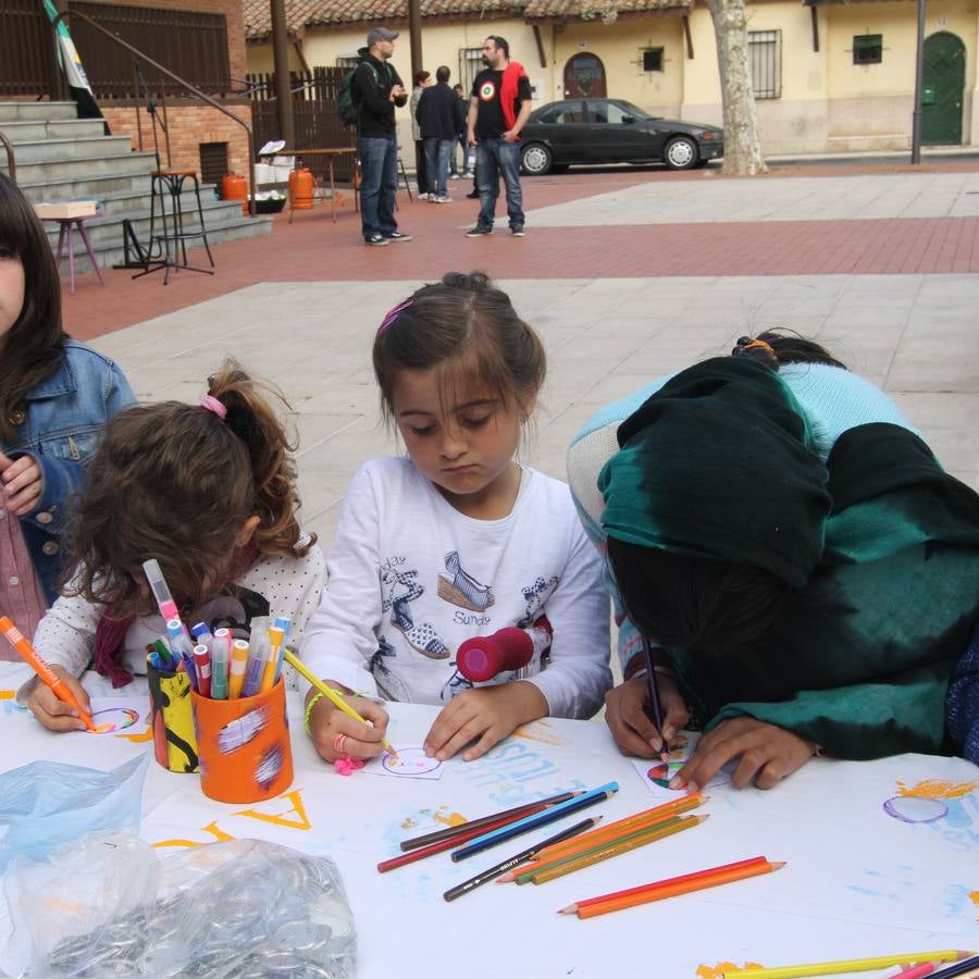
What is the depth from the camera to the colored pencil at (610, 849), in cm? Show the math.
Edges: (517, 883), (705, 816)
Real size across the line of sight ≈ 22.3 cm
Size in the image = √((705 - 517)² + (883 - 816)²) = 200 px
Focal length ≈ 1290 px
Depth = focal length × real size / size in the image = 1290 × 22.3 / 200 = 143.8 cm
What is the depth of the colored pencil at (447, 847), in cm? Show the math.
Edges: (377, 869), (519, 818)
Real size across the line of sight ≈ 17.1 cm
Size in the image = √((519 - 377)² + (869 - 818)²) = 151 px
Depth = focal length × real size / size in the image = 1290 × 17.1 / 151 = 146.1 cm
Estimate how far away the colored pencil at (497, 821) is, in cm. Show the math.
Edges: (400, 848), (576, 796)
Real size across the line of sight ≈ 21.4 cm
Size in the image = √((576 - 400)² + (848 - 796)²) = 184 px
Depth = focal length × real size / size in the image = 1290 × 21.4 / 184 = 150.0 cm
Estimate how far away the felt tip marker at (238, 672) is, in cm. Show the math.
Edges: (241, 639), (234, 698)
Real size across the line of sight ≈ 7.3 cm
Size in the image = √((241 - 234)² + (698 - 639)²) = 59 px
Depth = focal length × real size / size in the image = 1290 × 7.3 / 59 = 159.6 cm
